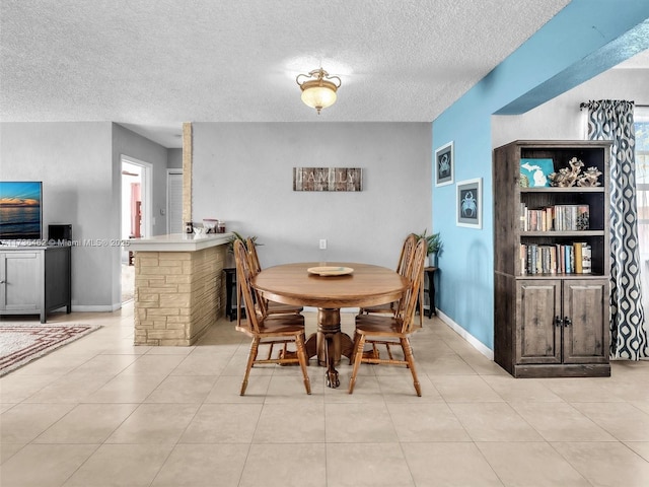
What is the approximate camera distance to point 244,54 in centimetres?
296

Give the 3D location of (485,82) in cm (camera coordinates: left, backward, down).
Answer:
(-140, -340, -140)

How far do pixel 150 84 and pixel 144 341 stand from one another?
2.39 m

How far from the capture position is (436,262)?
16.0 feet

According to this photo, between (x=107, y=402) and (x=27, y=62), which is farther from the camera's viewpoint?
(x=27, y=62)

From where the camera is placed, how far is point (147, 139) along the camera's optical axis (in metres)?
6.02

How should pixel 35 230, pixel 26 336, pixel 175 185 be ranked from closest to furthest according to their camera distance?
1. pixel 26 336
2. pixel 35 230
3. pixel 175 185

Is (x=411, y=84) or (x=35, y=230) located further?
(x=35, y=230)

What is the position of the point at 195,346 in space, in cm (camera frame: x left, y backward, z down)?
(121, -367, 97)

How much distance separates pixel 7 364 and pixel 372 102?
4061 millimetres

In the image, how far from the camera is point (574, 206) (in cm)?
299

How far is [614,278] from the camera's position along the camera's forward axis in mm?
3240

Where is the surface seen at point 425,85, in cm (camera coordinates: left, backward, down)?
(-94, -366, -148)

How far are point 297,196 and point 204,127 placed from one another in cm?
147

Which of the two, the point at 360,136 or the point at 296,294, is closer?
the point at 296,294

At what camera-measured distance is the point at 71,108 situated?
437cm

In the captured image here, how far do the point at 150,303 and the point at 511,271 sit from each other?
3.13m

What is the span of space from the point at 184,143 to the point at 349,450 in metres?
4.25

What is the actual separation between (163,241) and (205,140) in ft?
6.44

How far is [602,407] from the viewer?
244 cm

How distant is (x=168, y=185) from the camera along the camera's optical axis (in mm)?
6824

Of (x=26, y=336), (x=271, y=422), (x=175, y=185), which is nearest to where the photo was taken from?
(x=271, y=422)

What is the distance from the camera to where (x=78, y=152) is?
4.96 m
